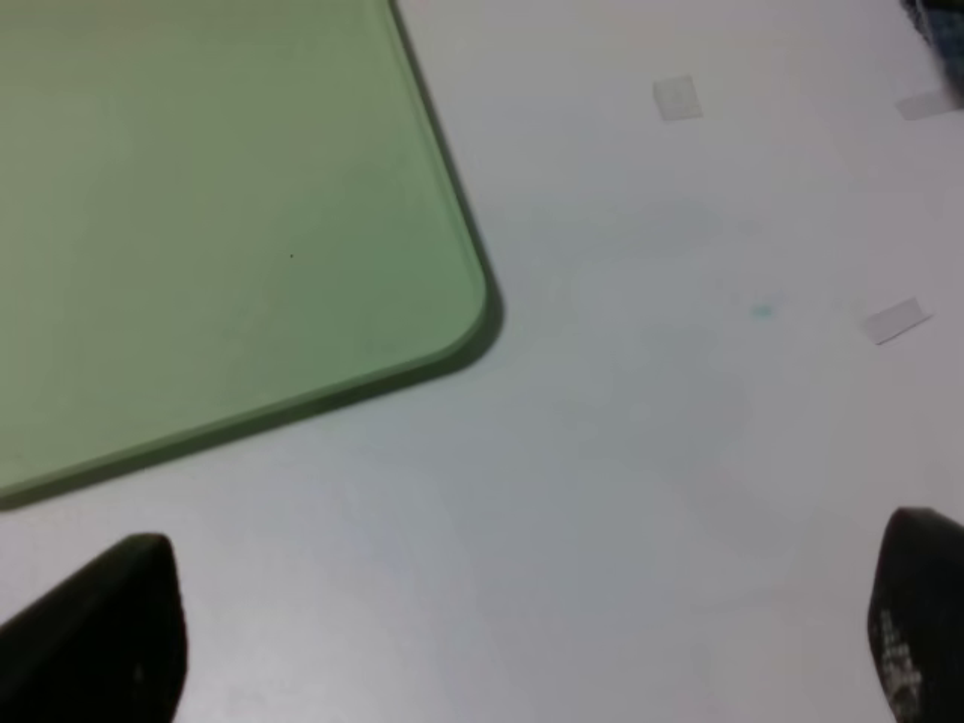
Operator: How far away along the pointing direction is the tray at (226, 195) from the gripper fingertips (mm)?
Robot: 273 mm
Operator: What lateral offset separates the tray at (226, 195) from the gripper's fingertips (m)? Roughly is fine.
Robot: 0.11 m left
